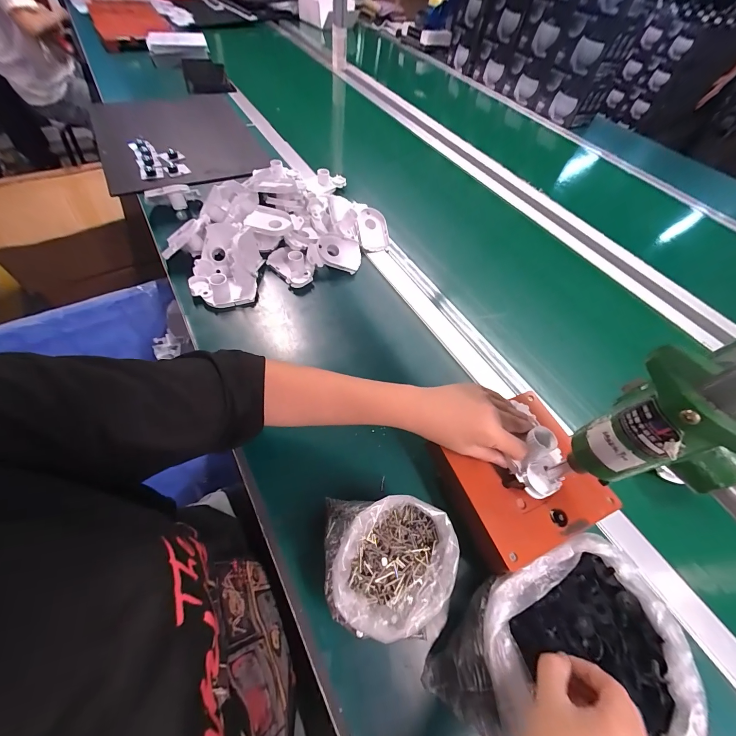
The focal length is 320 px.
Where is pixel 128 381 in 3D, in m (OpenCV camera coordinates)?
(-0.186, 0.010, 0.246)

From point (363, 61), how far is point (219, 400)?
2.27 m

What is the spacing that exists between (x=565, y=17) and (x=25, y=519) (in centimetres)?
158.1

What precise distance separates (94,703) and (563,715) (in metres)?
0.29

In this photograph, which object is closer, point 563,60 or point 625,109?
point 563,60

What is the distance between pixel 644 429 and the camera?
0.651 ft

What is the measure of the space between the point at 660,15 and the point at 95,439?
2562 millimetres

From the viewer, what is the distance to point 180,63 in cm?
100.6

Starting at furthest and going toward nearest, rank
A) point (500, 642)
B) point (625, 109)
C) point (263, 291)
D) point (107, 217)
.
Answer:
point (625, 109) → point (107, 217) → point (263, 291) → point (500, 642)

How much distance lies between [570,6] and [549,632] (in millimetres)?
1500

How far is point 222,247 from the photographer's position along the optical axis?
533 millimetres

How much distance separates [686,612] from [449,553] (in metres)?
0.29

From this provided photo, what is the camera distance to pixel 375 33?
153.9cm

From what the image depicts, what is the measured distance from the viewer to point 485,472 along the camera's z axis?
0.34 m

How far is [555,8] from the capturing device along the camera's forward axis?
941mm

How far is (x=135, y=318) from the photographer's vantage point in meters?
0.72

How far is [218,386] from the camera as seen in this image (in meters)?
0.31

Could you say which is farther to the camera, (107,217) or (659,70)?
(659,70)

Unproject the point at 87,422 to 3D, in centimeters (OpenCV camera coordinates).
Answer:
(-18.6, 3.6, 21.1)

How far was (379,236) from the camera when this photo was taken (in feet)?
2.10

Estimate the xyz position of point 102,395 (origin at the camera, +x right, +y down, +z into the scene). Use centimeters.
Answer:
(-18.8, 2.0, 22.4)

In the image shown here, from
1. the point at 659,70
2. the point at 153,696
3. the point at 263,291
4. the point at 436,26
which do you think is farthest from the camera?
the point at 659,70

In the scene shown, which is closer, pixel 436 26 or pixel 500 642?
pixel 500 642
